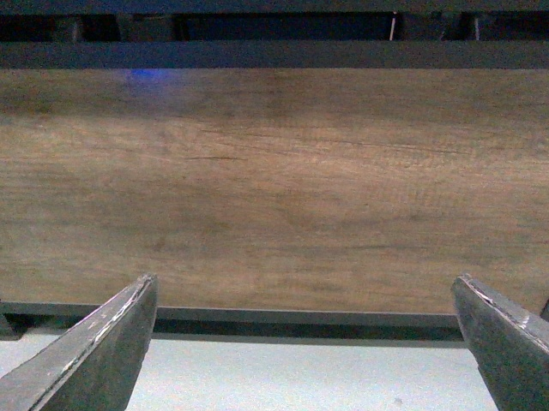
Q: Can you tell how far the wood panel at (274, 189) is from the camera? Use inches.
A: 18.7 in
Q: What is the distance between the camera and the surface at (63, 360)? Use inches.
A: 2.6 in
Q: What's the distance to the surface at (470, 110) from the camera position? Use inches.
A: 16.1 in
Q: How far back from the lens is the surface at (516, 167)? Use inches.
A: 17.3 in
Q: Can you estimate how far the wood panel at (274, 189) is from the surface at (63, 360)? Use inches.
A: 16.3 in
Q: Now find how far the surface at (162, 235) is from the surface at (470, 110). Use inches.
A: 17.8 in
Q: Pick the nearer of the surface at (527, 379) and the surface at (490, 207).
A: the surface at (527, 379)
